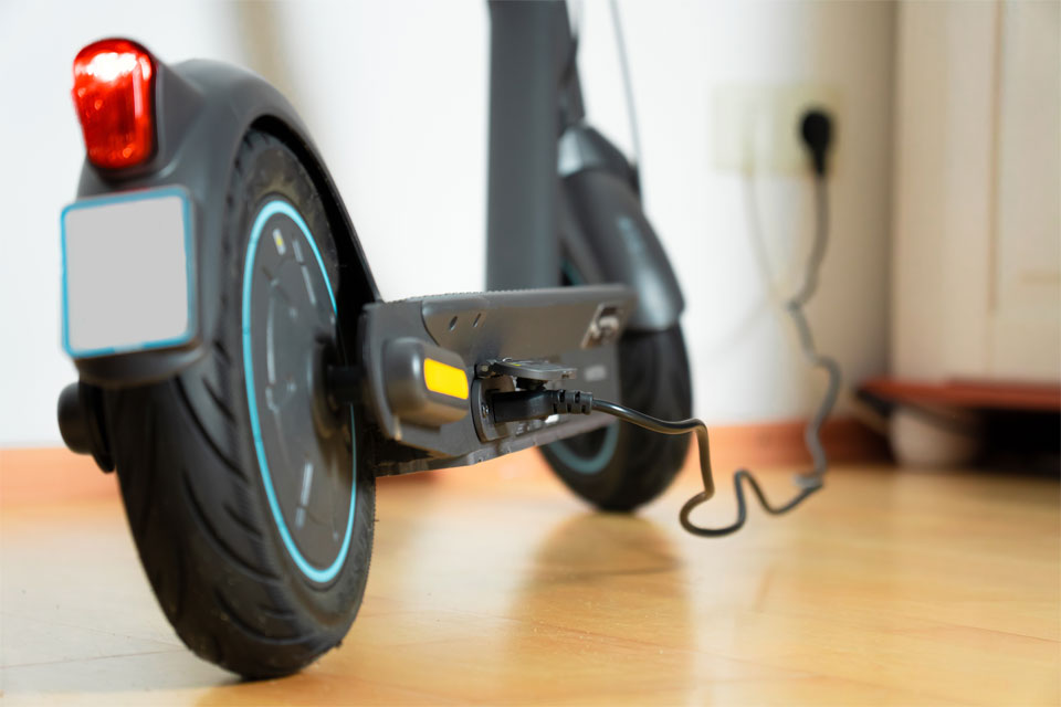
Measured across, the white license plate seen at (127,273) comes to 0.054 metres.
